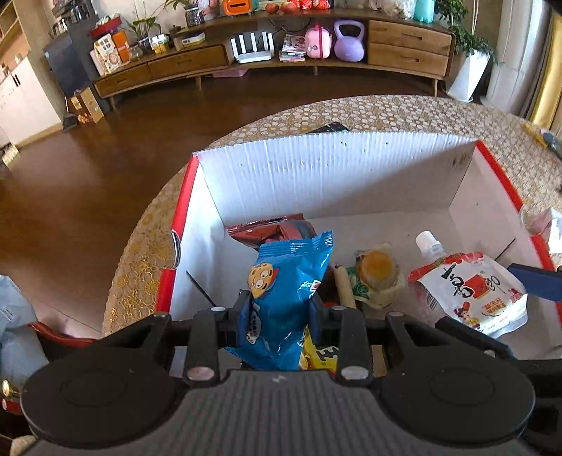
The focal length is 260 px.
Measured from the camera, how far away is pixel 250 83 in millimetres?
1527

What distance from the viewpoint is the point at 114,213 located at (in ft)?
3.590

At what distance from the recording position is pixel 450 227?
260 mm

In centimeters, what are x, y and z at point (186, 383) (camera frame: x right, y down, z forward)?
(-2.3, 3.8, 5.7)

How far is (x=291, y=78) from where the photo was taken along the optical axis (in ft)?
4.922

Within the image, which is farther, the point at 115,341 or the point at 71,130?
the point at 71,130

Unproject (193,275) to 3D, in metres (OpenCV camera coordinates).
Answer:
(-0.064, 0.031, 0.189)

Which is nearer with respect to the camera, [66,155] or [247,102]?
[247,102]

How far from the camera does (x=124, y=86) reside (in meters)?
1.502

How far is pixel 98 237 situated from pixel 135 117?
3.343ft

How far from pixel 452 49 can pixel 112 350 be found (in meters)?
1.765

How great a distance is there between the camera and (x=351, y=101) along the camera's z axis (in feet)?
1.392

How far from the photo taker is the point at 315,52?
124.4cm

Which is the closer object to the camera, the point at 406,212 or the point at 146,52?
the point at 406,212

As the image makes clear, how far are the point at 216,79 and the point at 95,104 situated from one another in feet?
3.501

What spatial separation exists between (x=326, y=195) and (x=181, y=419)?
0.788 feet

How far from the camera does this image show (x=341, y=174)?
238 millimetres

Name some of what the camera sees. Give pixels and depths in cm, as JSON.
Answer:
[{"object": "blue crinkly biscuit packet", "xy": [288, 298], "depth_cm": 12.9}]
